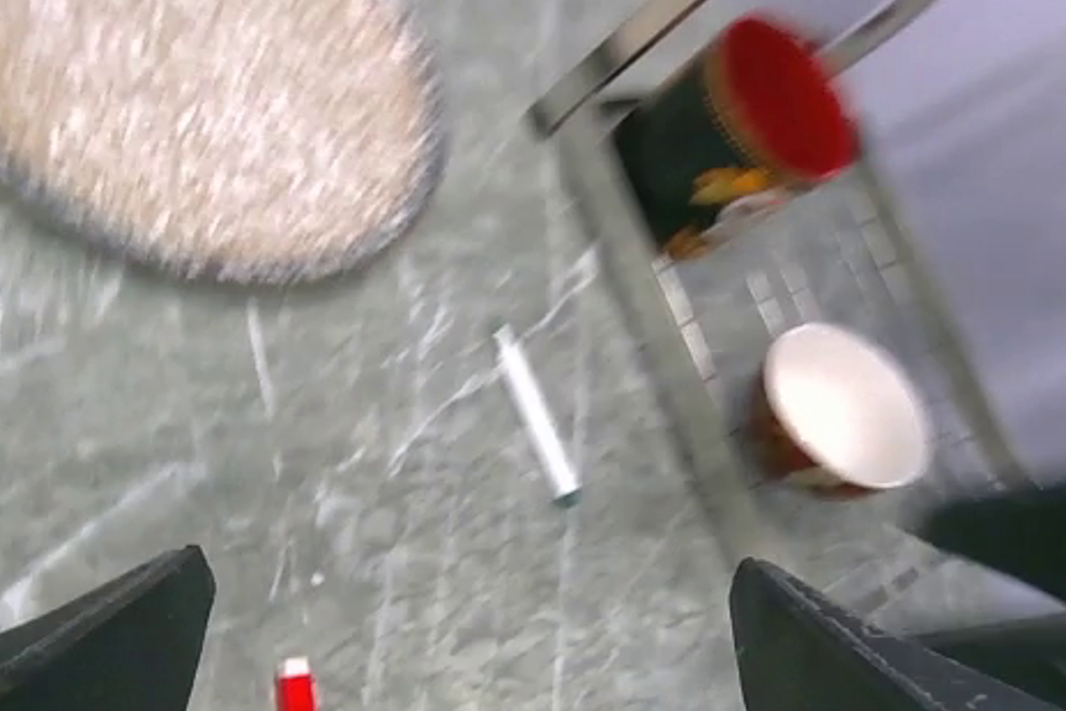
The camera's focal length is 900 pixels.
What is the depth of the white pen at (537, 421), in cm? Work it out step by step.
Actual size ≈ 10.8 cm
Edges: (498, 327), (572, 503)
Apparent size = sqrt((572 - 498)^2 + (503 - 327)^2) = 191 px
Depth = focal length * actual size / apparent size = 900 * 10.8 / 191 = 50.9 cm
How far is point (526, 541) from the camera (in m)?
0.48
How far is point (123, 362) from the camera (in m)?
0.39
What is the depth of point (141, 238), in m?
0.39
